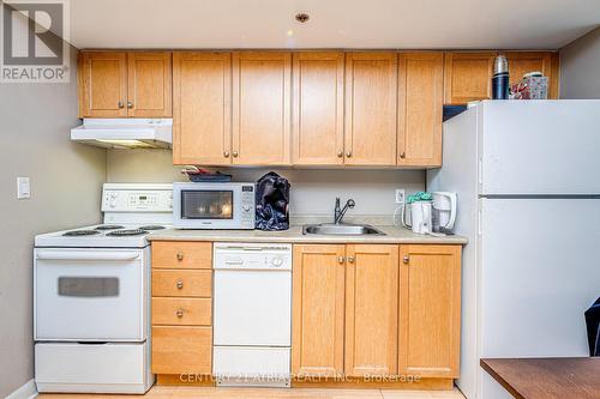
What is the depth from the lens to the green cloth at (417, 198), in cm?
223.8
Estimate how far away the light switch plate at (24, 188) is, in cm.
182.9
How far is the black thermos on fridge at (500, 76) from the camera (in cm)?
187.9
